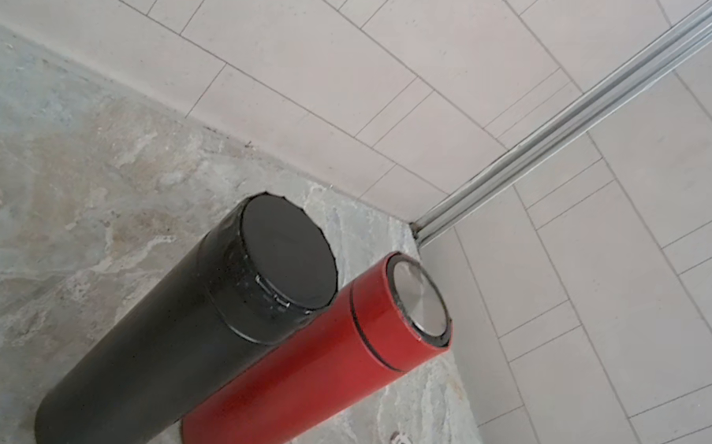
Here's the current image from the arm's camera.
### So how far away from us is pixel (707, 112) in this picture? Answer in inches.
26.1 in

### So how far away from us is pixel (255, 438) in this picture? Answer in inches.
14.8 in

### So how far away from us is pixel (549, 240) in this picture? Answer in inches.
30.1 in

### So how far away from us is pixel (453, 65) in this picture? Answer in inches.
26.3 in

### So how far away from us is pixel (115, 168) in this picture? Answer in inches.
19.1 in

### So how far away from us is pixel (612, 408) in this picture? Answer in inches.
25.7 in

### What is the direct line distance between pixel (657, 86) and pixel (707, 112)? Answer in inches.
2.9 in

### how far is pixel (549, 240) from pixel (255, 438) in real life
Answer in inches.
21.1 in

